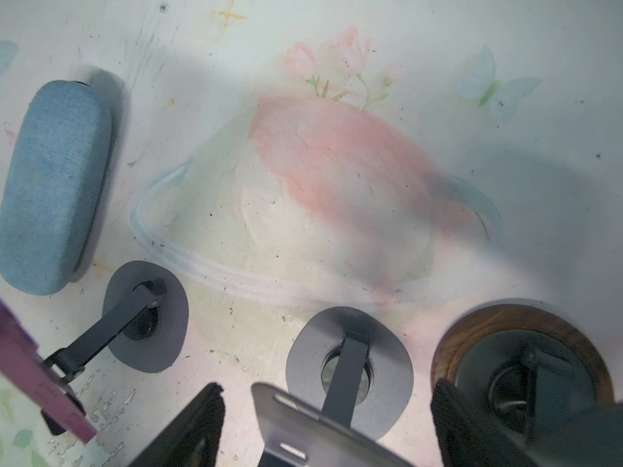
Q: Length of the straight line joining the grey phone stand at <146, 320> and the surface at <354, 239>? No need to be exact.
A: 17 cm
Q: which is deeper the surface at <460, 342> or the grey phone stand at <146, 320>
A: the grey phone stand at <146, 320>
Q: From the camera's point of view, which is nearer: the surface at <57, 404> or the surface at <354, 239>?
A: the surface at <57, 404>
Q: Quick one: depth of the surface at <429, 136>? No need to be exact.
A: 17 cm
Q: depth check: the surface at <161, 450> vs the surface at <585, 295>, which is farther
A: the surface at <585, 295>
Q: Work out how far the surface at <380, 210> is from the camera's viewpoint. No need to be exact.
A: 18 cm
